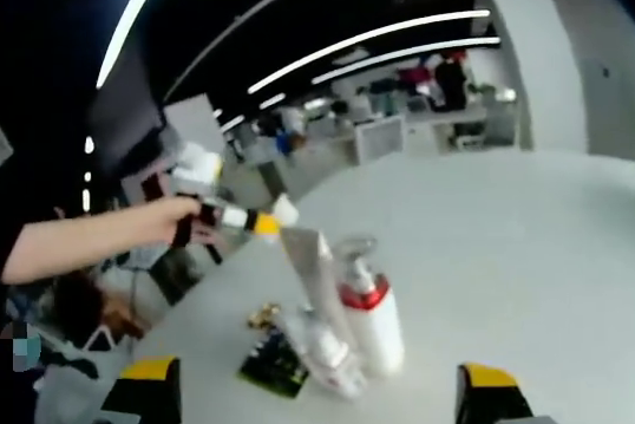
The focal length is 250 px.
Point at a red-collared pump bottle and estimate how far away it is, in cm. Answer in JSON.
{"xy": [365, 291], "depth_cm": 19.8}
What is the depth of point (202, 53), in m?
2.49
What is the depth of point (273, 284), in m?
0.51
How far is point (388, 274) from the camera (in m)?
0.41
